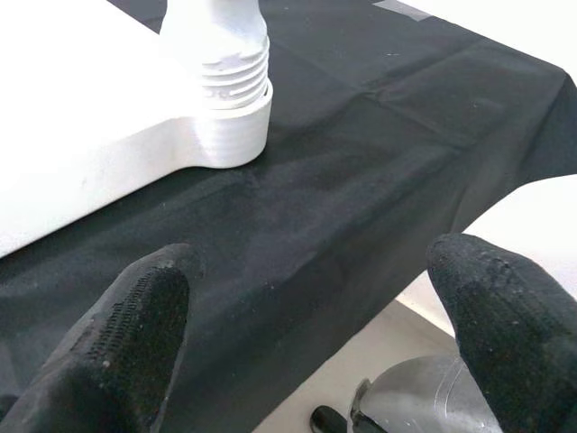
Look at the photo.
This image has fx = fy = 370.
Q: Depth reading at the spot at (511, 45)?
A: Looks like 500 millimeters.
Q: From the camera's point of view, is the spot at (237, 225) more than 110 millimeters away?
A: yes
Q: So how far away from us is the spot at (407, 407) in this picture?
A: Estimated at 352 millimeters.
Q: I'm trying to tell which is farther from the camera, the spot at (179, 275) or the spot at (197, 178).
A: The spot at (197, 178) is further away.
